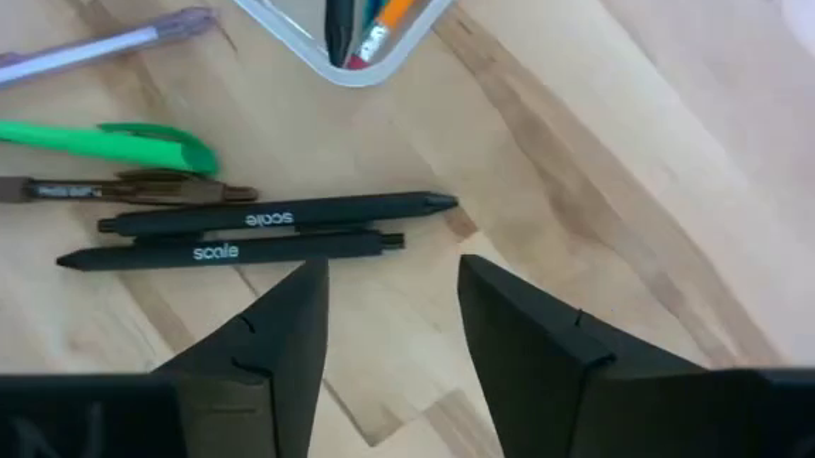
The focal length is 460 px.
(1) Which direction, left or right as seen by the camera, moves the pale purple pen located at (9,68) horizontally farther from the dark pen located at (341,12)?
Solution: left
(2) Cutting the photo along a vertical line between the pale purple pen located at (9,68) and the green pen located at (143,144), which half, left or right, would the pale purple pen located at (9,68) end up in?
Solution: left
(3) In a coordinate system for this image where y increases upward, would the brown pen located at (156,187) get a higher y value than the dark pen located at (341,12)?
Solution: no
(4) To help a person at the camera spot the brown pen located at (156,187), should I tell them it's left or right of the dark pen located at (341,12)?
Solution: left
(5) Poking the green pen located at (143,144) so it moves away from the image's vertical centre line: right or left side?
Solution: right
